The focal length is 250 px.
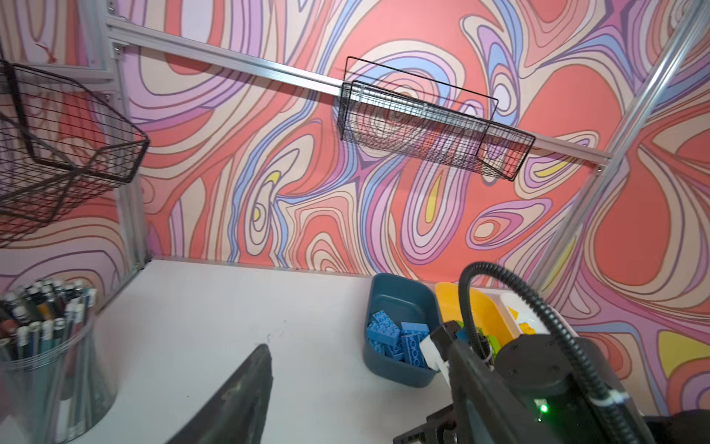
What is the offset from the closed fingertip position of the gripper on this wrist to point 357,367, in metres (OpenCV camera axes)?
(0.002, 0.222, 0.390)

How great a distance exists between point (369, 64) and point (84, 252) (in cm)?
68.5

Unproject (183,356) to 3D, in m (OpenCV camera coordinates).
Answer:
(-0.304, 0.226, 0.432)

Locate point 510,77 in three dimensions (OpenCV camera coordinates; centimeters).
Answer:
(38.0, -32.6, 61.3)

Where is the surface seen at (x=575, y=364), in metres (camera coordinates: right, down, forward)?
(0.138, 0.086, 0.156)

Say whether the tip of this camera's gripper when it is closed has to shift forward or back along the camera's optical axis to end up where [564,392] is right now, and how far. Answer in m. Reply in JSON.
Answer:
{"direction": "forward", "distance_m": 0.069}

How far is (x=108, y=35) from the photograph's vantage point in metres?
0.45

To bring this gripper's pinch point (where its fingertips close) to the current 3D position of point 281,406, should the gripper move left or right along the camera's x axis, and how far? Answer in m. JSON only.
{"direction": "left", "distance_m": 0.122}

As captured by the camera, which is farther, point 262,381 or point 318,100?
point 318,100

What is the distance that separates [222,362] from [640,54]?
3.767 ft

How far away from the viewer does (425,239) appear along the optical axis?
760mm

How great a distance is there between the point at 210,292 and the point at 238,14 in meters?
0.55

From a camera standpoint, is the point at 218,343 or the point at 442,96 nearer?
the point at 218,343

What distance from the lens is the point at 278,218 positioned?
2.188 ft

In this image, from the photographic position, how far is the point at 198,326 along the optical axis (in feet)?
1.60

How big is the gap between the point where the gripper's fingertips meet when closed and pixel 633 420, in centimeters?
19.1

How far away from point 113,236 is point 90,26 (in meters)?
0.38

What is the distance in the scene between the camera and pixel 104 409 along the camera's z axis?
1.128 ft

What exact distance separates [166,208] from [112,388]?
14.84 inches

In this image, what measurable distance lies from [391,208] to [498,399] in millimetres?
647

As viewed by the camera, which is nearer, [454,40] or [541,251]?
[454,40]

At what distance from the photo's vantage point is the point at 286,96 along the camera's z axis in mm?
558

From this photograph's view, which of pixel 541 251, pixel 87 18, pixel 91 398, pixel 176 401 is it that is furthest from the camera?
pixel 541 251

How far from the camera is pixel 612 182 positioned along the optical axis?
0.70 meters

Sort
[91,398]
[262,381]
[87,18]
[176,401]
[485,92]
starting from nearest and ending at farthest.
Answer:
[262,381] < [91,398] < [176,401] < [87,18] < [485,92]

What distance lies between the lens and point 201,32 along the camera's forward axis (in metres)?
0.49

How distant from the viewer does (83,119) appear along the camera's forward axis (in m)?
0.45
